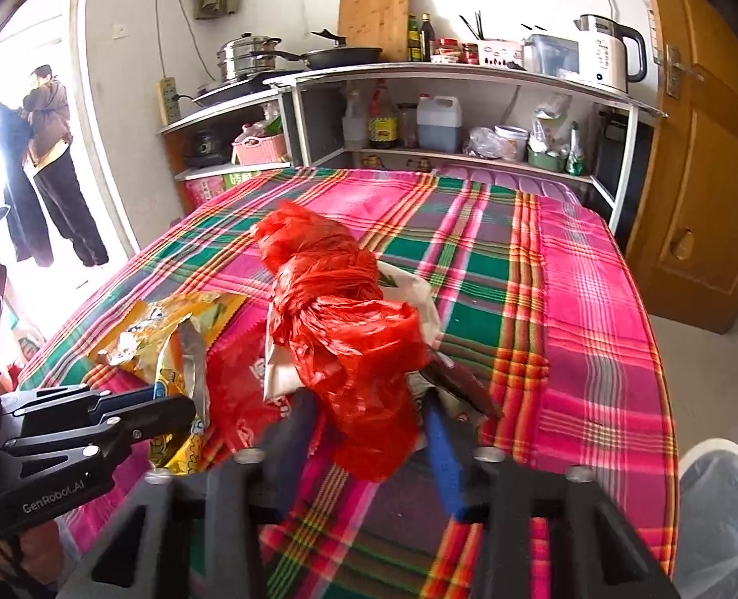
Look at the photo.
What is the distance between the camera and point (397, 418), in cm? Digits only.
10.2
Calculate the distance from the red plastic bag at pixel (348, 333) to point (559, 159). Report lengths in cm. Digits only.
114.7
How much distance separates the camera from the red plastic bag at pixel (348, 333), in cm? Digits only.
9.5
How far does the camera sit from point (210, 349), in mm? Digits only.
198
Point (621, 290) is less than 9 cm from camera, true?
Nope
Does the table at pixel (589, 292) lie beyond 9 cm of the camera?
Yep
